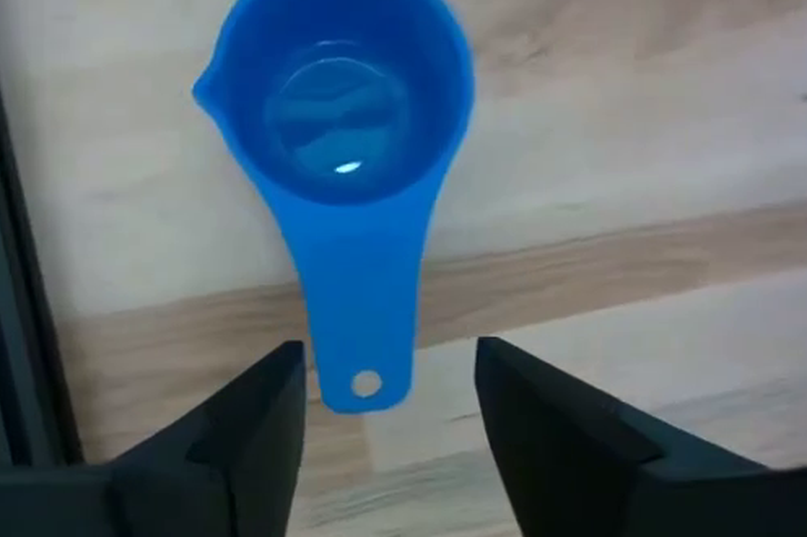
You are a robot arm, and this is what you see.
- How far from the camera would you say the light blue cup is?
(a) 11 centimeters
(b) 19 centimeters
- b
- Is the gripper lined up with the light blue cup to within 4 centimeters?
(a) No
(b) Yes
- a
